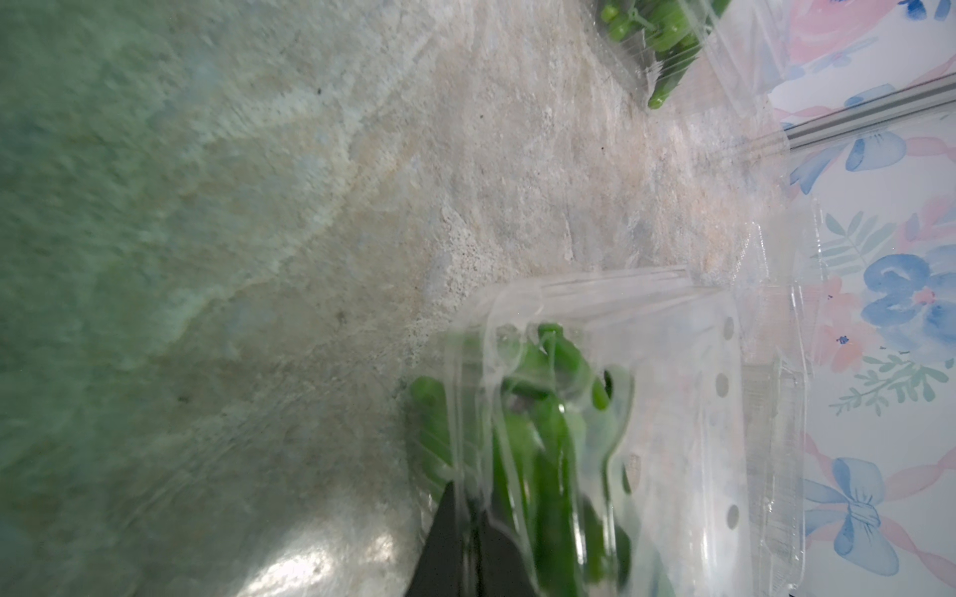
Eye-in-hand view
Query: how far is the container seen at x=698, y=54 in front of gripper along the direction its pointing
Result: 19.5 centimetres.
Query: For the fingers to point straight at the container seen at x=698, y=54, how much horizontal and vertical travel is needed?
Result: Right by 14.6 centimetres; up by 12.5 centimetres.
